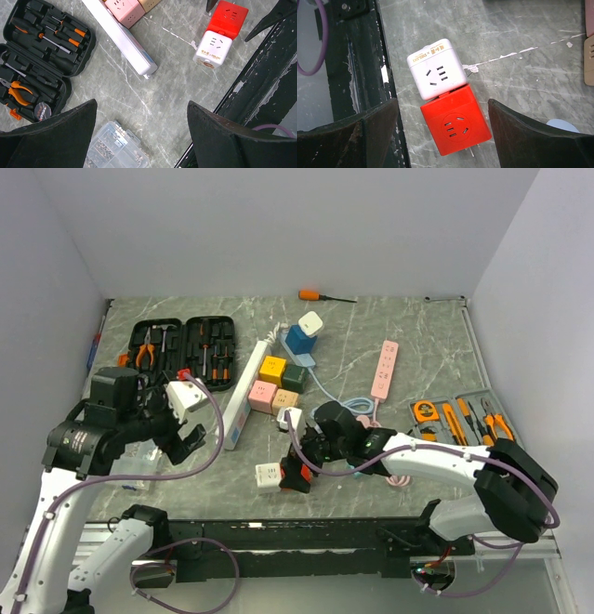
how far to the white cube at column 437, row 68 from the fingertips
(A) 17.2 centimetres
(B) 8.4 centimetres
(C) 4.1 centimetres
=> C
